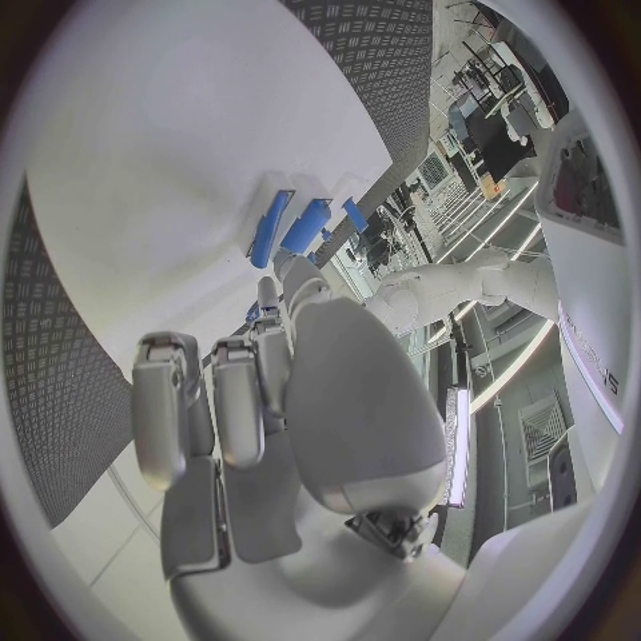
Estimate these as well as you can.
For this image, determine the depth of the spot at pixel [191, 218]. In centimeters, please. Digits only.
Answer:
7.5
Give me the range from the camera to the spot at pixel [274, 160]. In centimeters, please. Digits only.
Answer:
8.8
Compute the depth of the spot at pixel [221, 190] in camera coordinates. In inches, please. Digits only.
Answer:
3.0
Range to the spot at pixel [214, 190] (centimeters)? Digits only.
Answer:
7.4
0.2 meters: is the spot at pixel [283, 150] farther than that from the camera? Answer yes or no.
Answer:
no
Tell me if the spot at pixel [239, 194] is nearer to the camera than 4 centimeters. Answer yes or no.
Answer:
no
